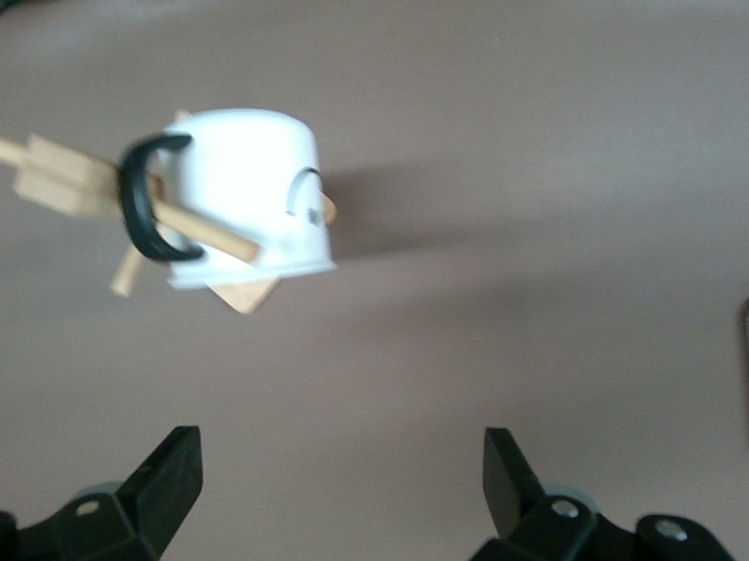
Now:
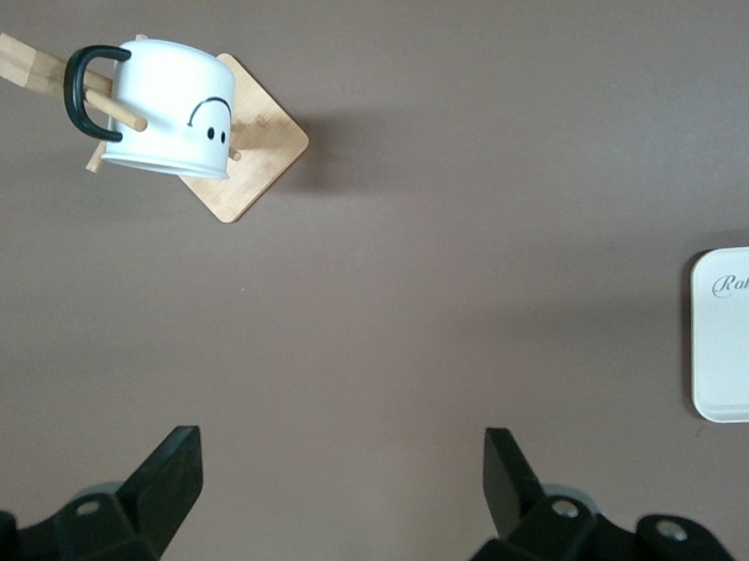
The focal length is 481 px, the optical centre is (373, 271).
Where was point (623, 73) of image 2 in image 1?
[666, 117]
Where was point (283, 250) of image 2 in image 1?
[315, 336]
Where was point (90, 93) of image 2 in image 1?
[159, 207]
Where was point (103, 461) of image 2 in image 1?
out of view
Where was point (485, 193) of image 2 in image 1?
[537, 252]
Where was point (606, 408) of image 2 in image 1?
[680, 468]
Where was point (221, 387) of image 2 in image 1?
[250, 506]
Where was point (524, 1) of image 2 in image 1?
[561, 47]
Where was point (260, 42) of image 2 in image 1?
[270, 99]
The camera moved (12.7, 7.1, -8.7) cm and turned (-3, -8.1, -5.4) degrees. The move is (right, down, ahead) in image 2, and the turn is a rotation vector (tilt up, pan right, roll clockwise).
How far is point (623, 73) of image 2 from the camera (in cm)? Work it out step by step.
Match in image 1: (666, 117)
Lens distortion: small
Corrected for the turn = (666, 117) rotated by (3, 8.1, 5.4) degrees = (792, 106)
Disparity in x = 792 - 623 = 169 px
Pixels from centre = 792 - 373 = 419 px
Depth = (focal length * move right - pixels from centre * move ahead) / disparity = (481 * 12.7 - 419 * (-8.7)) / 169 = (6108.7 - (-3645.3)) / 169 = 9754 / 169 = 57.7 cm
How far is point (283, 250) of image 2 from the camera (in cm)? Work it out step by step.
Match in image 1: (315, 336)
Lens distortion: small
Corrected for the turn = (315, 336) rotated by (3, 8.1, 5.4) degrees = (379, 308)
Disparity in x = 379 - 283 = 96 px
Pixels from centre = 379 - 373 = 6 px
Depth = (focal length * move right - pixels from centre * move ahead) / disparity = (481 * 12.7 - 6 * (-8.7)) / 96 = (6108.7 - (-52.2)) / 96 = 6160.9 / 96 = 64.2 cm
